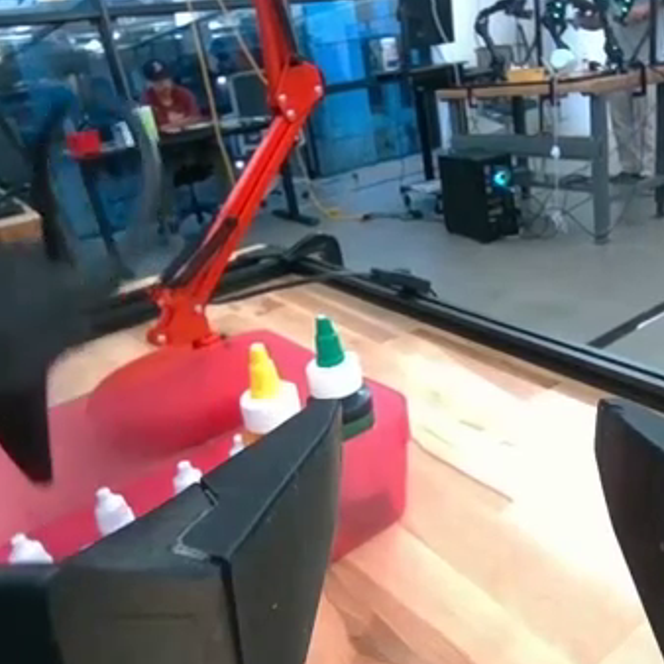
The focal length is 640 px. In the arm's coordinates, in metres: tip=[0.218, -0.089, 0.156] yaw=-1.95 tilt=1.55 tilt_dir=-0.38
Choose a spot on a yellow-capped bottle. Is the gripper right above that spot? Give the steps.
Yellow-capped bottle: at (262, 380)
Where the gripper would land: below the picture
Offset right in the picture ~ -0.096 m
Offset up in the picture ~ 0.176 m
Picture right, in the arm's axes = (cos(yaw), sin(yaw)) = (cos(-1.95), sin(-1.95)) = (-0.370, -0.929)
Picture up, in the arm's axes = (-sin(yaw), cos(yaw)) = (0.929, -0.370)
Move = offset right * picture right + offset up * picture up = -0.096 * (-0.370, -0.929) + 0.176 * (0.929, -0.370) = (0.199, 0.024) m
Target = tip + move = (0.218, -0.089) + (0.199, 0.024) = (0.417, -0.065) m
Distance to move = sqrt(0.199**2 + 0.024**2) = 0.200 m
Lined up (within 0.02 m)? 0.200 >= 0.02, so no
